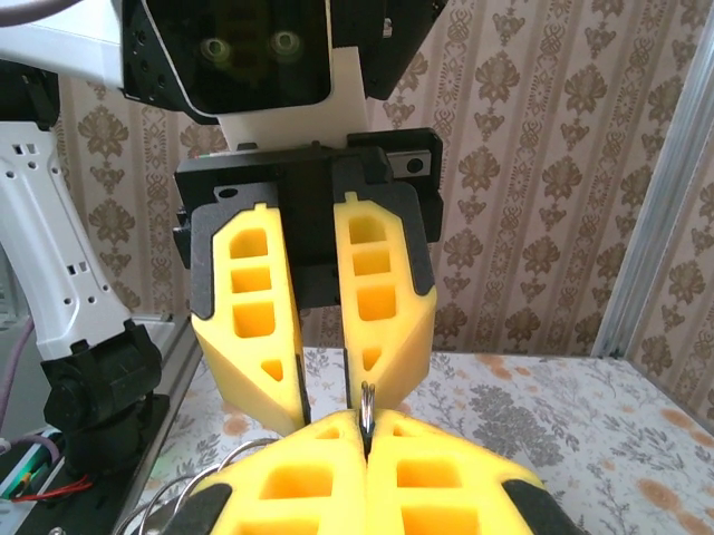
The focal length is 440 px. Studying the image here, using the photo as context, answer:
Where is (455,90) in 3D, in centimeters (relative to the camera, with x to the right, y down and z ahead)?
(14.2, -26.3, 64.6)

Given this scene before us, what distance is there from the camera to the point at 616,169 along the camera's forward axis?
2.338 feet

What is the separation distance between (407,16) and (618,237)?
72.3cm

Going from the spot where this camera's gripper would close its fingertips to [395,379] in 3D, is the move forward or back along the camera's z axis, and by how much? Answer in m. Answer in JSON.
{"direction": "forward", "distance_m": 0.018}

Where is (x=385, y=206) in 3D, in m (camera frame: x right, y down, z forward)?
(0.008, -0.019, 0.135)

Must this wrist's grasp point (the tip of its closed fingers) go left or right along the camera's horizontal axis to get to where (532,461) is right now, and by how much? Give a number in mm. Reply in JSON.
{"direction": "right", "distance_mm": 201}

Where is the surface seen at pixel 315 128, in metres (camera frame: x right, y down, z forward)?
(-0.016, -0.050, 0.156)

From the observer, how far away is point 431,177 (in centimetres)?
16.9

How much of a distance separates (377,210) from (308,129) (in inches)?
1.81

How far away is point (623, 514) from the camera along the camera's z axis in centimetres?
44.9

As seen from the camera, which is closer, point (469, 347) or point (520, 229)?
point (520, 229)

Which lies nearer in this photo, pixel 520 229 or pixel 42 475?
pixel 42 475

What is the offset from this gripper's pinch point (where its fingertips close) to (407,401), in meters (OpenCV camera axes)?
(0.063, 0.146, 0.494)

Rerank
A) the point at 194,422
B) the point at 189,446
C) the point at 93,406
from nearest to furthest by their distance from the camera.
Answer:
1. the point at 93,406
2. the point at 189,446
3. the point at 194,422

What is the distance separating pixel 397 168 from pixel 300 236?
45mm

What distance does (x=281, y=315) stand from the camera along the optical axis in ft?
0.375

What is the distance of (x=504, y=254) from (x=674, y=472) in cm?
37.8

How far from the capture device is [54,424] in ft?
1.242

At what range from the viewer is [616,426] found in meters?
0.583

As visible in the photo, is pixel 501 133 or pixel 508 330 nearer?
pixel 501 133

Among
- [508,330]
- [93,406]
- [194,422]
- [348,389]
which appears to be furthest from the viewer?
[508,330]

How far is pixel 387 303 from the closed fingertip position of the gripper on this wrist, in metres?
0.038

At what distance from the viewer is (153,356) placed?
0.417 m

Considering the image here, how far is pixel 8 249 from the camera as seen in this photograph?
1.139 feet

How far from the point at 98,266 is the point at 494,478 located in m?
0.416

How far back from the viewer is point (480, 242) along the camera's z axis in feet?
2.424

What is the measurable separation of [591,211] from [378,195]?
71.7 cm
